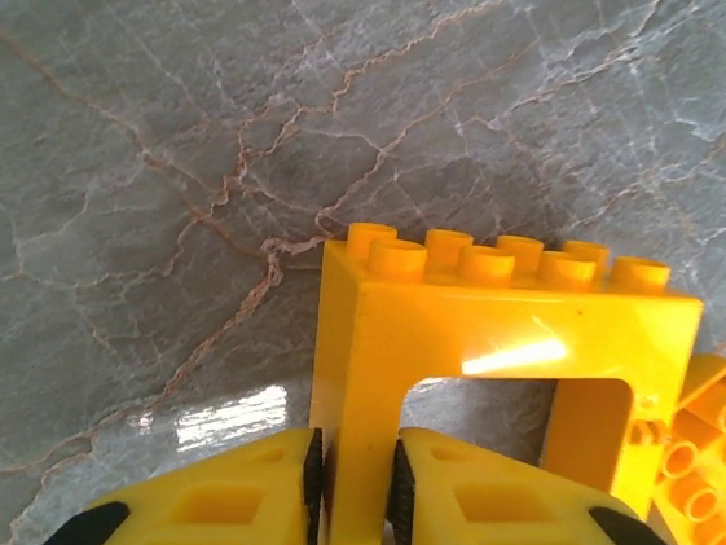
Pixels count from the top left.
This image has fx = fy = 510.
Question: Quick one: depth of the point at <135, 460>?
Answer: 0.107 m

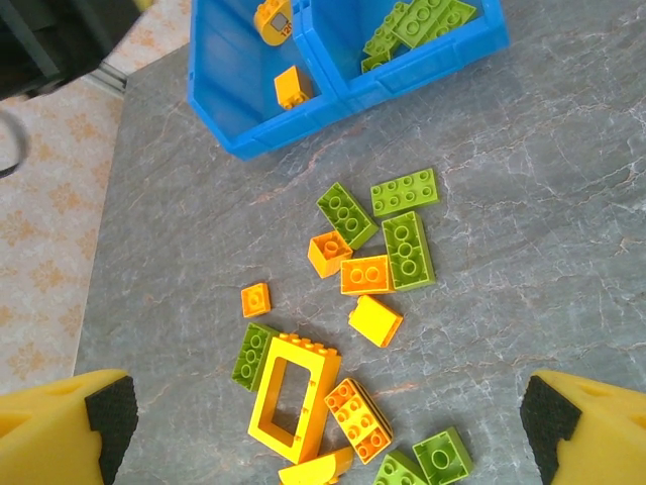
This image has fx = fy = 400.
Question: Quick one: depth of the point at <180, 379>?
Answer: 0.493 m

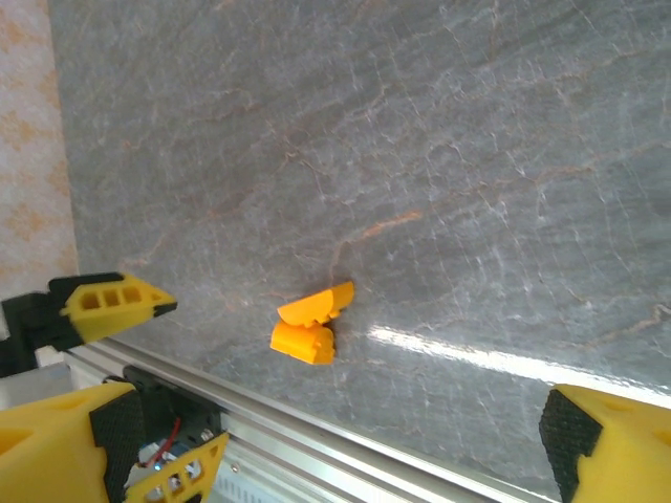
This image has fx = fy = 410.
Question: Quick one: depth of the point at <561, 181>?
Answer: 0.248 m

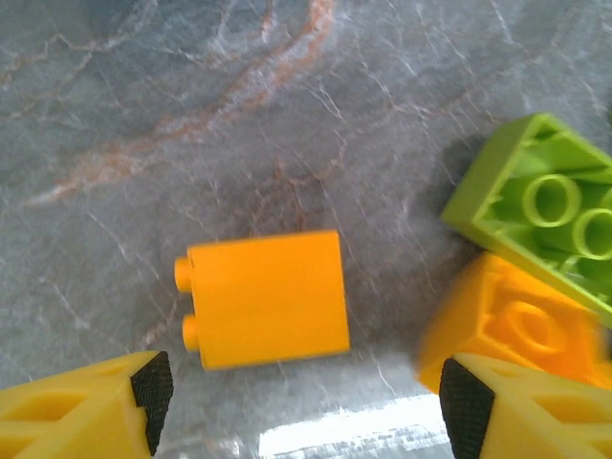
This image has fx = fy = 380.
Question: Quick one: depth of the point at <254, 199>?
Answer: 0.108 m

